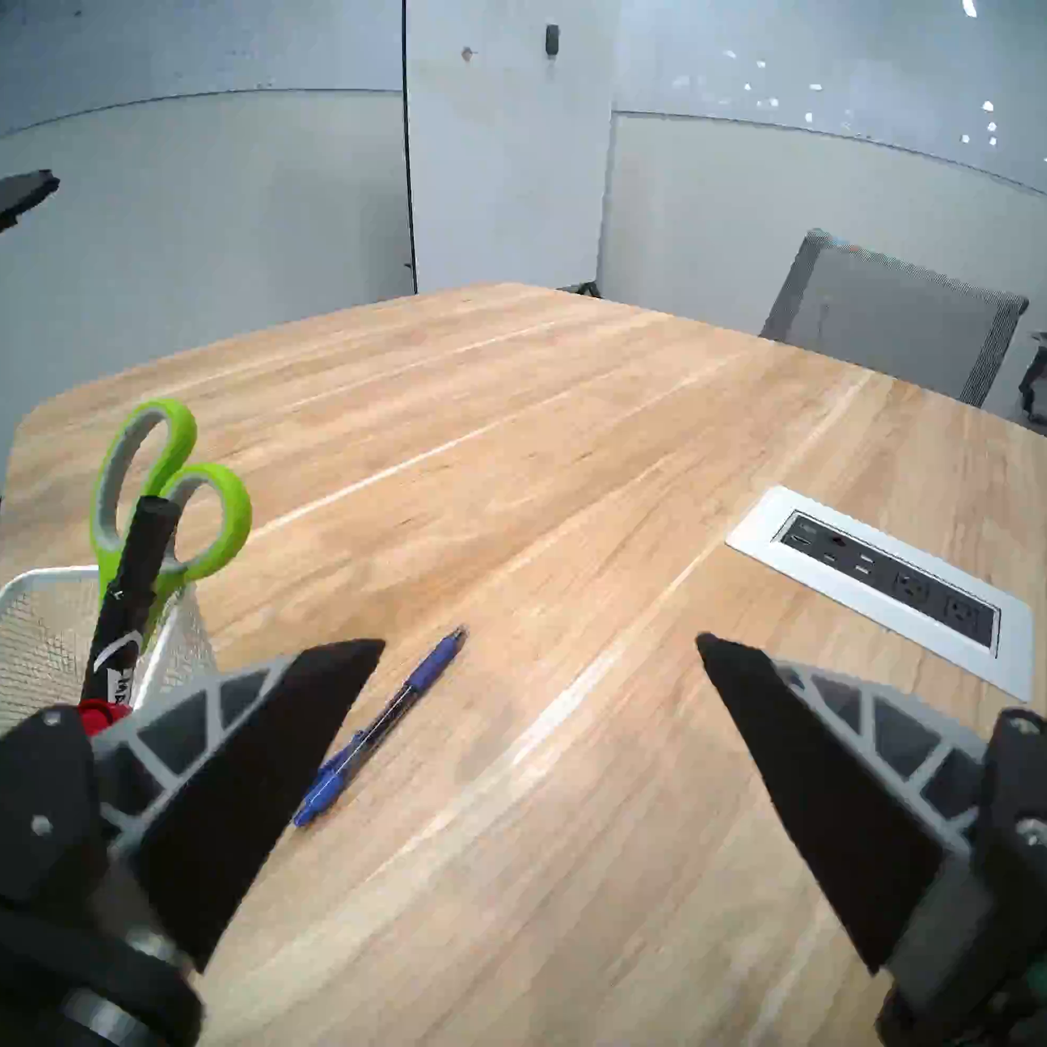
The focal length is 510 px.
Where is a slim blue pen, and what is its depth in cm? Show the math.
Pixel: (381, 724)
Opposite edges: (294, 825), (460, 626)
Size in pixels = sqrt((460 - 294)^2 + (825 - 626)^2) = 259 px
Actual size: about 13.8 cm
Depth = focal length * actual size / size in pixels = 510 * 13.8 / 259 = 27.2 cm
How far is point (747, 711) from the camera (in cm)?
9.0
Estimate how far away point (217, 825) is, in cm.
6.3
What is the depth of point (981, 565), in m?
0.404
